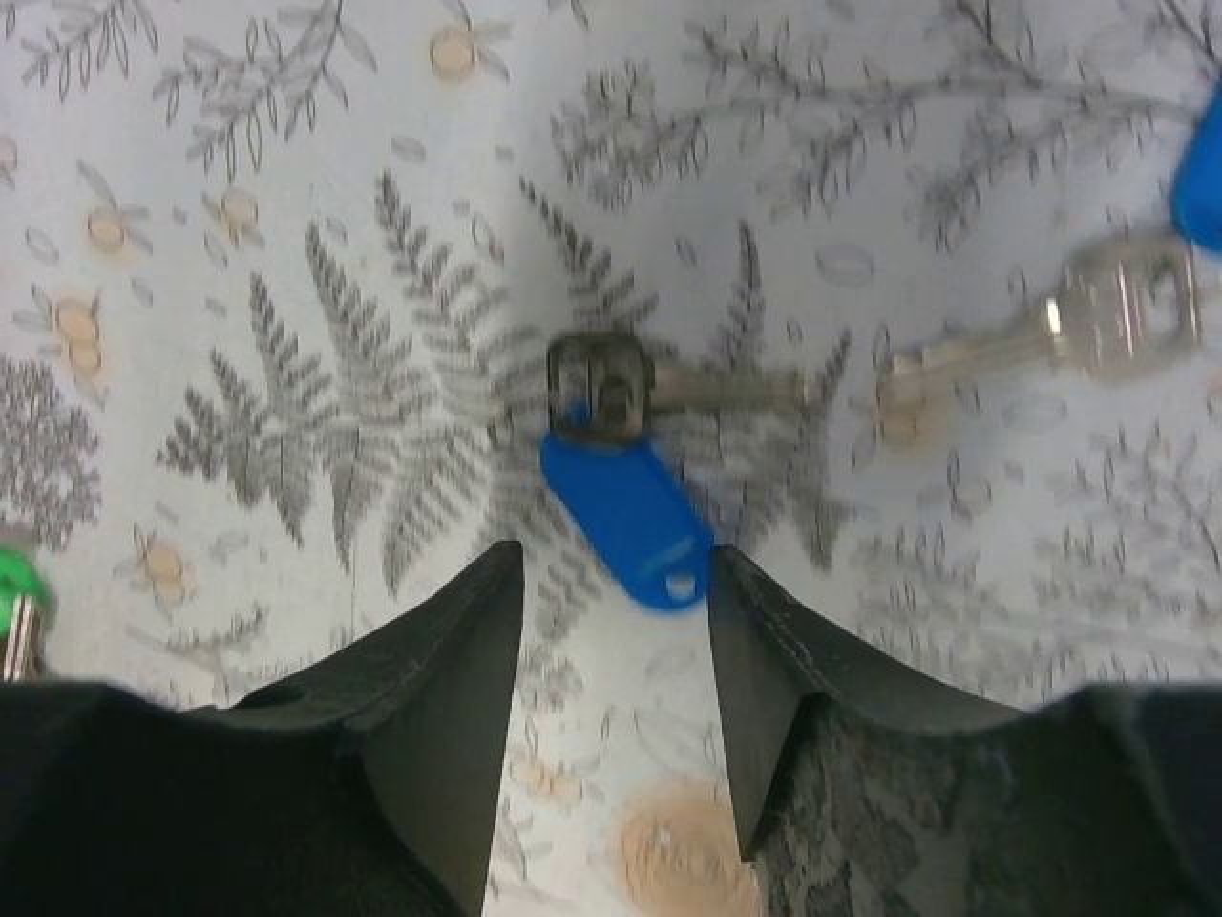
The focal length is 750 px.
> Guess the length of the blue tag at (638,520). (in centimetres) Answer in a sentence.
Physically, the blue tag at (638,520) is about 4.0 centimetres in length.
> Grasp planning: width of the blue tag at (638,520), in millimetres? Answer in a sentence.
To fit around the blue tag at (638,520), the fingers should spread 22 millimetres.
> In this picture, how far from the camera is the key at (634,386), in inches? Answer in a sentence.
The distance between the lens and the key at (634,386) is 5.8 inches.
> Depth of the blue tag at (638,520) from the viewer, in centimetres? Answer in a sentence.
Along the camera's viewing axis, the blue tag at (638,520) is 15.3 centimetres out.
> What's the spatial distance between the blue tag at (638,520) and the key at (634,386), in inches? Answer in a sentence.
The distance of the blue tag at (638,520) from the key at (634,386) is about 1.1 inches.
